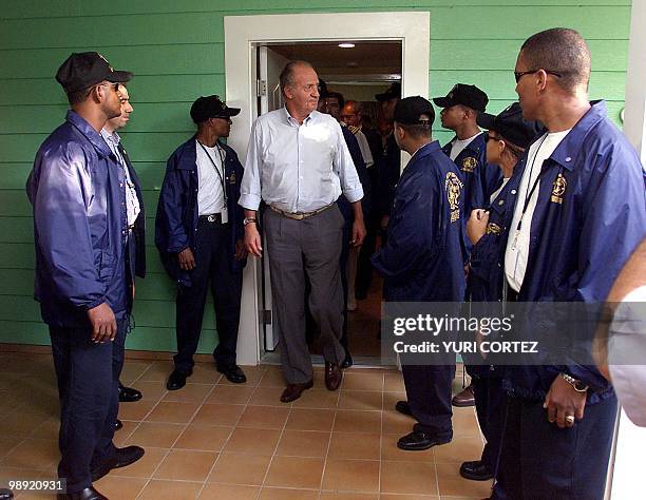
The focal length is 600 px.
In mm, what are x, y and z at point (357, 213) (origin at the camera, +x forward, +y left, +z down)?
(3531, -201, -213)

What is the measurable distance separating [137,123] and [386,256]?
192cm

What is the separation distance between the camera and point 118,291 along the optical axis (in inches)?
93.4

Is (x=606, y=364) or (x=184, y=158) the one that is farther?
(x=184, y=158)

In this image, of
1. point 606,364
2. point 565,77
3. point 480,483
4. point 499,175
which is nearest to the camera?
point 606,364

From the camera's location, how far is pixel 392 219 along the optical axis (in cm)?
272

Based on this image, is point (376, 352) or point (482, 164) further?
point (376, 352)

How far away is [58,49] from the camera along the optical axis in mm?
3680

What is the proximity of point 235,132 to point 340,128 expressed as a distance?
65 cm

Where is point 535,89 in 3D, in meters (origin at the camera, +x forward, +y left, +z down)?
(1.67, -0.59, -0.45)

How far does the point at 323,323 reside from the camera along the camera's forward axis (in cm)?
346

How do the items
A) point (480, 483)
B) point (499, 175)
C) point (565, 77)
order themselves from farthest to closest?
1. point (499, 175)
2. point (480, 483)
3. point (565, 77)

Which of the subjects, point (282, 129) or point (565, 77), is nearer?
point (565, 77)

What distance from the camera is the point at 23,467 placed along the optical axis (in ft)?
8.68

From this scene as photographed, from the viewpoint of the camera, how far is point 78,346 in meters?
2.26

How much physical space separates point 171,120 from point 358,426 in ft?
6.92

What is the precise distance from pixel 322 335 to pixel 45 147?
73.4 inches

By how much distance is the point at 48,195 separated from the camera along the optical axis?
6.95 ft

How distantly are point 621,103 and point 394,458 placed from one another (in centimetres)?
233

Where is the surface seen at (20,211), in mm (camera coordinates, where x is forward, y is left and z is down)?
(3908, 1958, -249)

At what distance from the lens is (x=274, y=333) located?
411 centimetres

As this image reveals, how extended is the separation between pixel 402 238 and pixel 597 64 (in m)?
1.72

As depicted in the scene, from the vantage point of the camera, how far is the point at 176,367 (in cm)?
362
